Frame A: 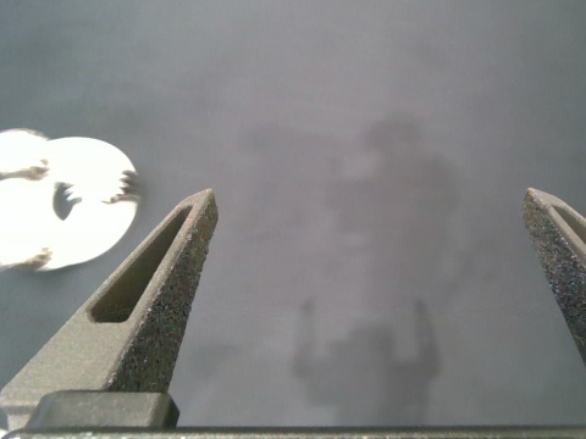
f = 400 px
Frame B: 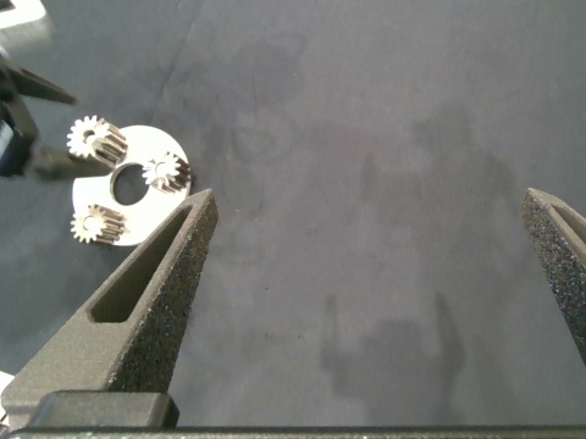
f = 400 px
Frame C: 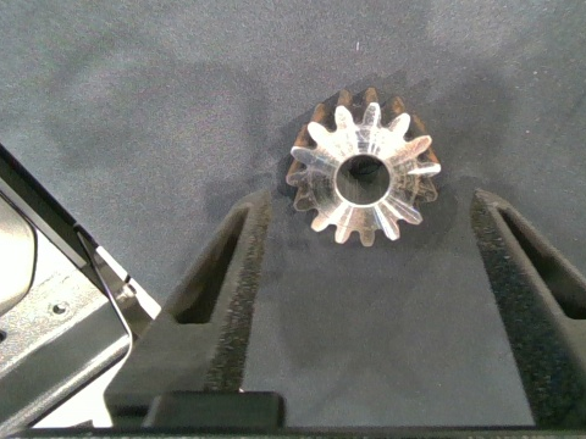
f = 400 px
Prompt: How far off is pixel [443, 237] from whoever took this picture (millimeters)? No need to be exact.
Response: 141

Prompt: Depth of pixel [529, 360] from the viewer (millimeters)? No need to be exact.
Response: 81

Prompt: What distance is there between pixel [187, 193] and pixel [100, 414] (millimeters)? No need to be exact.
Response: 195

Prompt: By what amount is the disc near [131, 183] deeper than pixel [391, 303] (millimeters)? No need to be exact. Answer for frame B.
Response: 91

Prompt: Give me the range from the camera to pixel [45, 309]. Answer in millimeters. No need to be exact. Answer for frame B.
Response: 463

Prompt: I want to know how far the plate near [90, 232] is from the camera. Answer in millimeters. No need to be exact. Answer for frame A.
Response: 425

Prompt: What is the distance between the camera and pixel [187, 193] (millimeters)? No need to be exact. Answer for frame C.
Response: 147

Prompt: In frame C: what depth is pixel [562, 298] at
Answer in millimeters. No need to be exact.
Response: 82

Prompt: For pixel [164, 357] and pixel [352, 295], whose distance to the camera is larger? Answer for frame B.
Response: pixel [352, 295]

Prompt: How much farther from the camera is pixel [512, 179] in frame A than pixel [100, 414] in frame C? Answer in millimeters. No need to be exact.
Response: 115

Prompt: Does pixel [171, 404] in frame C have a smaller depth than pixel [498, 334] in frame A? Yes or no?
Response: Yes

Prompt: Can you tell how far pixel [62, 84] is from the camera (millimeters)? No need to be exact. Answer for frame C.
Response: 135

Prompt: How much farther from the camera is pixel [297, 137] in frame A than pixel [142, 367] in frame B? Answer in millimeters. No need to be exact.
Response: 342

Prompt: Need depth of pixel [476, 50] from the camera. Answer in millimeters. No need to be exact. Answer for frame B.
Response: 407

